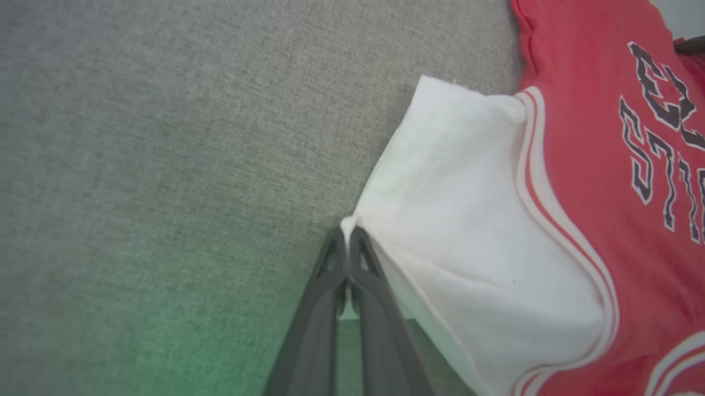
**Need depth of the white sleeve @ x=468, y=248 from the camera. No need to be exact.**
11 cm

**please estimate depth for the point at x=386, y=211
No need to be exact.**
10 cm

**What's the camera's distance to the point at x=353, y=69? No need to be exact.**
11 cm

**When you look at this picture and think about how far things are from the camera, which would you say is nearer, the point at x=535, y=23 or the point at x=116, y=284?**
The point at x=116, y=284

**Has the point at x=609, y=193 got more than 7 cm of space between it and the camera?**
Yes

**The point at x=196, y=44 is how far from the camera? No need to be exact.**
10 cm

